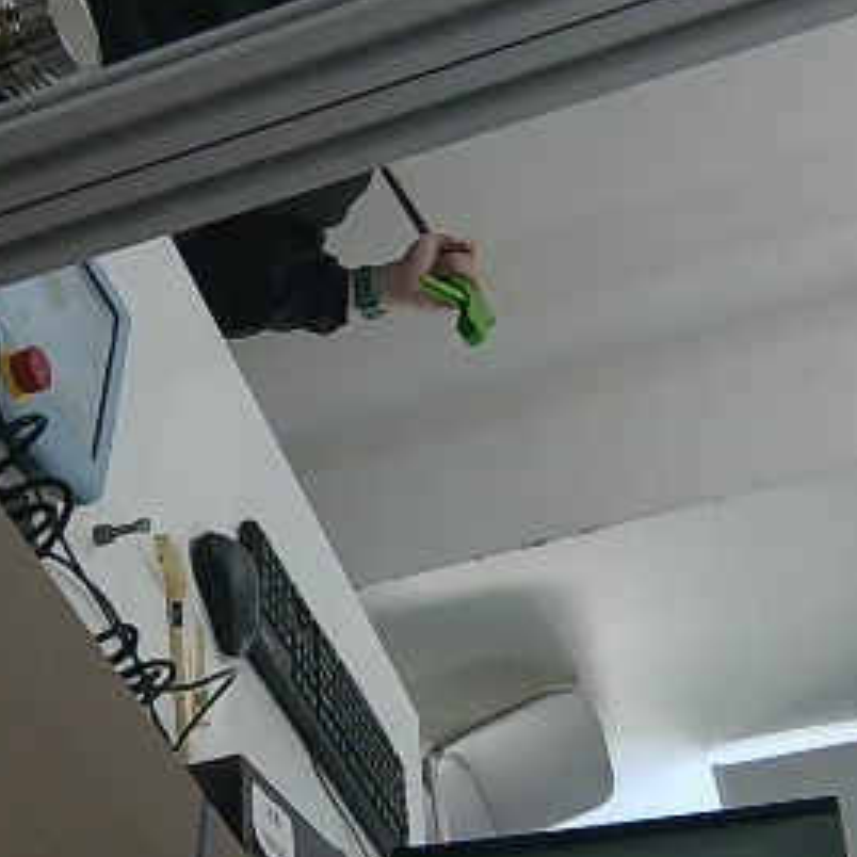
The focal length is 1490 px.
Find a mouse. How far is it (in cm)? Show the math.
Position in the image: (228, 580)
Opposite edges: (210, 530), (248, 646)
Apparent span = sqrt((248 - 210)^2 + (646 - 530)^2) = 122 px
Actual span ≈ 10.3 cm
Depth = focal length * actual span / apparent span = 1490 * 10.3 / 122 = 125.8 cm
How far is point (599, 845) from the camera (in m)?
1.046
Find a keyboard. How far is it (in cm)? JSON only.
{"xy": [292, 653], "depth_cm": 138.8}
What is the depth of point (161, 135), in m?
0.541
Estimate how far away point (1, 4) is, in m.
0.600
